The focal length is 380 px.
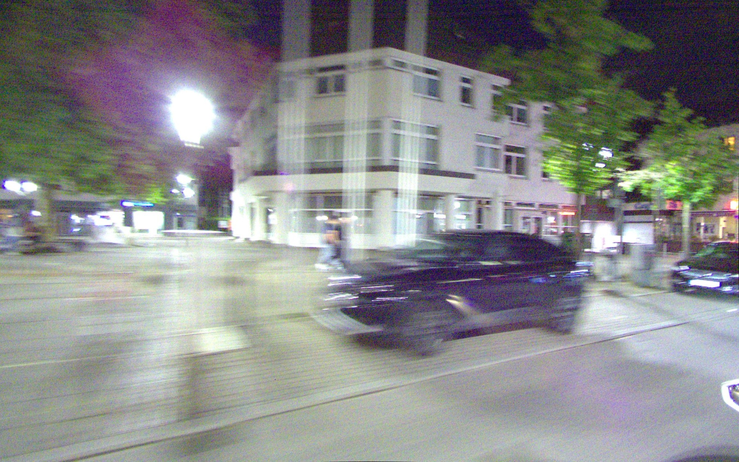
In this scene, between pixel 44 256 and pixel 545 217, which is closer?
pixel 44 256

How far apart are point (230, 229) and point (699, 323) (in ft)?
156

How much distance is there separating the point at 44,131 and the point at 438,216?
20.0 metres

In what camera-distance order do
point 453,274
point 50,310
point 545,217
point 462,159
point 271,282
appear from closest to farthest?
1. point 453,274
2. point 50,310
3. point 271,282
4. point 462,159
5. point 545,217

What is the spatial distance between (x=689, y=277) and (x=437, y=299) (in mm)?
9293

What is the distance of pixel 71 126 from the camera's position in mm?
14745

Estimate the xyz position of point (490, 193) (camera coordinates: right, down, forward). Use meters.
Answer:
(8.00, -2.65, 25.75)

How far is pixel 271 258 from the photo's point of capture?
16131 millimetres

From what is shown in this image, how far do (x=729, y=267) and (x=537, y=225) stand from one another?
1969 centimetres

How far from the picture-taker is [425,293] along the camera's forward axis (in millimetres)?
4467

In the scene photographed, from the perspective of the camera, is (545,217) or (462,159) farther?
(545,217)

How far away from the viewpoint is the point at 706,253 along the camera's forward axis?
468 inches

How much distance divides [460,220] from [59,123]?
2177cm

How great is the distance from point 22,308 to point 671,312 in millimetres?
11971

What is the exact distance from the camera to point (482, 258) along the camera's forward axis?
5.97m

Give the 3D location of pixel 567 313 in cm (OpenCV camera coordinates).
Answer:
(303, 119, 588)

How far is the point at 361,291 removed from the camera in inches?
183

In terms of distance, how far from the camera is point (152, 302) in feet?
23.5

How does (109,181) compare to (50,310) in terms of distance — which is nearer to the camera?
(50,310)

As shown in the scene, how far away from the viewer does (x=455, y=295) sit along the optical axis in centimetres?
478

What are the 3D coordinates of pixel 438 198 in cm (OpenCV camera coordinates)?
(444, -223, 2517)

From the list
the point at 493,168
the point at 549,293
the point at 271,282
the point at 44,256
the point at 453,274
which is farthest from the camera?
the point at 493,168

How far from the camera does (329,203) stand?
79.3 ft
